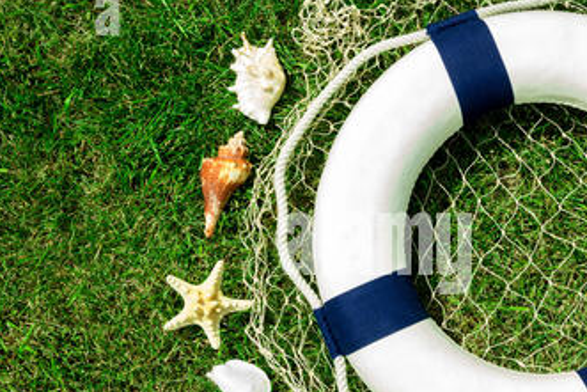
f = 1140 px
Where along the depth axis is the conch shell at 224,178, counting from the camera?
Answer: It's about 152 cm away.
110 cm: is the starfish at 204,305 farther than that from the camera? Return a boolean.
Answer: True
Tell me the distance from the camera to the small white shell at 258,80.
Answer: Roughly 153 cm from the viewpoint.
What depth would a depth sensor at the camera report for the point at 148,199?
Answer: About 156 cm.
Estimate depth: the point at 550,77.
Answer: About 141 cm from the camera.
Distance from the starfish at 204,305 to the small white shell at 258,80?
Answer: Estimated: 31 cm.
